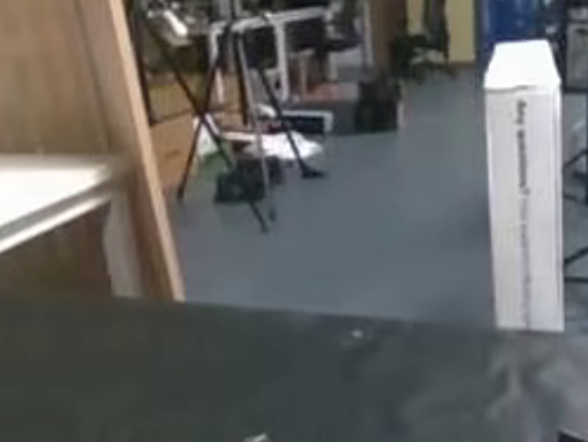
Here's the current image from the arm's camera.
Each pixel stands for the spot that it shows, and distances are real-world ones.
how far is it pixel column 185, row 362 to pixel column 582, row 171
Use a full sentence.
=> The estimated distance from pixel column 582, row 171 to pixel column 185, row 362 is 3.48 metres.
how far is it pixel column 225, row 105 to pixel column 499, row 213
Use a full sentence.
=> The estimated distance from pixel column 499, row 213 to pixel column 225, row 105 is 3.93 metres.
how far is it pixel column 149, row 237 to pixel column 147, row 426
Use a full sentence.
=> The estimated distance from pixel column 147, row 426 to pixel column 149, row 237 is 0.85 metres.
Compare pixel column 147, row 426 with pixel column 265, row 216: which one is closer to the camera? Use a full sentence.
=> Measured from the camera, the closer of pixel column 147, row 426 and pixel column 265, row 216 is pixel column 147, row 426.
What's the z-distance of pixel column 225, row 105 from the camera? Use a full sentence.
=> Pixel column 225, row 105 sits 5.00 metres from the camera.
which of pixel column 185, row 362 and pixel column 499, row 213 does the camera see from farther away
Use a full sentence.
=> Comparing pixel column 499, row 213 and pixel column 185, row 362, the more distant object is pixel column 499, row 213.
What's the distance to pixel column 582, row 171 from the camera position? Use a full sentence.
=> Measured from the camera, pixel column 582, row 171 is 3.73 metres away.
